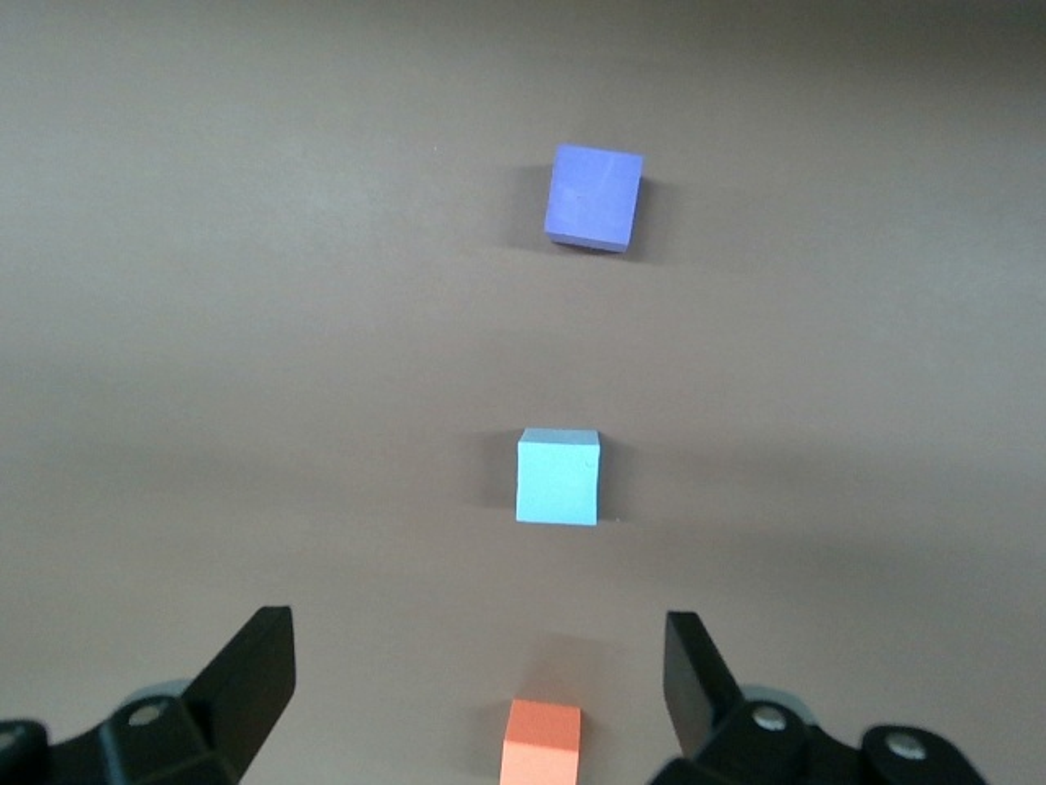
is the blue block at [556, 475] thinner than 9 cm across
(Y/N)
Y

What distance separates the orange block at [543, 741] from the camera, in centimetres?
50.6 cm

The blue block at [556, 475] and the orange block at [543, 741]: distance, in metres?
0.223 m

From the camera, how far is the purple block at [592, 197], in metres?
0.437 m

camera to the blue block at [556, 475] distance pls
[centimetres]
47.2 cm

